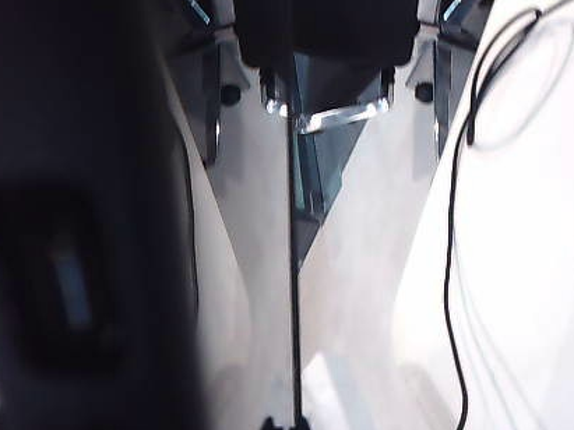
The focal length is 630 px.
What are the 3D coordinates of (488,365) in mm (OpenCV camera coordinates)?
(130, 97, 407)

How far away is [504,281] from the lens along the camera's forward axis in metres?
0.40

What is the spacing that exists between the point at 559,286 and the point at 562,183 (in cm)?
6.0

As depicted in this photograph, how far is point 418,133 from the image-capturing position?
6.640 ft

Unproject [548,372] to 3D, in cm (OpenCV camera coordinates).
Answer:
(14.6, 8.8, 35.0)

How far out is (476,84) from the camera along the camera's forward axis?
46.0cm

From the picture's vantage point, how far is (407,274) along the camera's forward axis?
537 millimetres

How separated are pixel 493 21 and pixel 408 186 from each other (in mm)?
1615

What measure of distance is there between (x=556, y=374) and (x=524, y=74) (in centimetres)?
19.3

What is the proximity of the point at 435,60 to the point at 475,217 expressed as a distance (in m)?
1.39

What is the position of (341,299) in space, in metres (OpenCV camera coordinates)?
(0.218, 0.338, 2.539)

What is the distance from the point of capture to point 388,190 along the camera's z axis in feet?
7.25

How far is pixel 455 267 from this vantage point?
0.46 metres

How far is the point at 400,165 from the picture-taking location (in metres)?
2.14

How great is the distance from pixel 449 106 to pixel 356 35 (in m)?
0.44

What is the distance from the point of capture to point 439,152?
1857mm

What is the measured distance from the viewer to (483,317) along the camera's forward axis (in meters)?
0.42

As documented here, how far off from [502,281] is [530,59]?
146 millimetres
